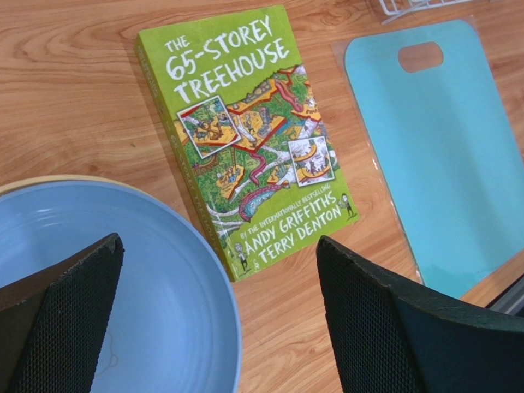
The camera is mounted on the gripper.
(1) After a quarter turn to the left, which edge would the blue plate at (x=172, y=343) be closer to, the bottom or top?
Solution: Bottom
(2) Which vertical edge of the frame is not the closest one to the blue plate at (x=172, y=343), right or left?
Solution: Right
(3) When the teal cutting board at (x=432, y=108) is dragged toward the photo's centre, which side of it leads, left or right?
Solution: Left
